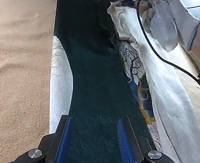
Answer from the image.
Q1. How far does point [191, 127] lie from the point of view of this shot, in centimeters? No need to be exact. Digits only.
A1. 26

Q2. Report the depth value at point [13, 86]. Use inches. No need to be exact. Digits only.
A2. 7

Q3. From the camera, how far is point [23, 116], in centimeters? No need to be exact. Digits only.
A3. 15

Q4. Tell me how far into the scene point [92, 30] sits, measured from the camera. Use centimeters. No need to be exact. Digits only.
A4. 32

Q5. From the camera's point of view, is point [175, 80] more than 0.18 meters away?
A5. yes

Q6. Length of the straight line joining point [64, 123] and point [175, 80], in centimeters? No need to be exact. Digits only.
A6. 29

